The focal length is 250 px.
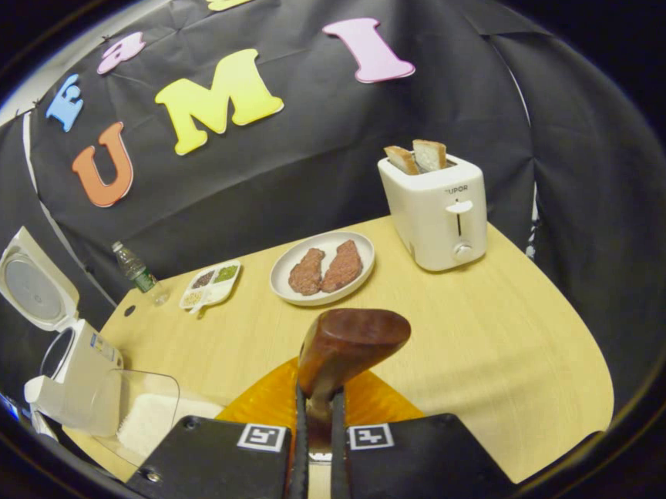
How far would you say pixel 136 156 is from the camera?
56.5 centimetres

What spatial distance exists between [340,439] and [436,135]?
2.456 feet

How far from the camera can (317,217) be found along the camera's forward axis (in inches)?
27.96

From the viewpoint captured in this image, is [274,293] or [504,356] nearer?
[504,356]

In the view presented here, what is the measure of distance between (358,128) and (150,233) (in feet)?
2.52

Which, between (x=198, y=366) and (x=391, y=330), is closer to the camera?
(x=391, y=330)

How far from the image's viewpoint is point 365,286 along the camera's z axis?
0.40m

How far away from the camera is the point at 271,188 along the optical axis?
661 mm

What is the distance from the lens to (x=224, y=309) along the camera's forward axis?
458 millimetres

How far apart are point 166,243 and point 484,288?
0.89 meters

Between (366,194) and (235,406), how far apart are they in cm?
66.6

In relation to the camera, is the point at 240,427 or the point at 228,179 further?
the point at 228,179

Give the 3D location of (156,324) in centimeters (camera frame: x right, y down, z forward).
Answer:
(-44.0, 21.0, 47.9)

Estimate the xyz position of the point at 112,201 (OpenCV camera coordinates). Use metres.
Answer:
(-0.784, -0.215, 0.613)

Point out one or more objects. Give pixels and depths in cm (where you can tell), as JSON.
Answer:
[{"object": "white toaster", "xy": [435, 210], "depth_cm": 30.6}, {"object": "clear rice container", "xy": [154, 422]}, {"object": "open rice cooker", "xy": [77, 372]}, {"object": "small divided dish", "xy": [210, 285], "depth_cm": 54.2}, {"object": "bottle", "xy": [133, 268], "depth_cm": 48.7}, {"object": "plate", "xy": [358, 249], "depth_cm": 48.5}]

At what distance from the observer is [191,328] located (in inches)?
17.01

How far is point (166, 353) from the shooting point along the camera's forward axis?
0.38m

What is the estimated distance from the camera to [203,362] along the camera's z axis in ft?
1.11
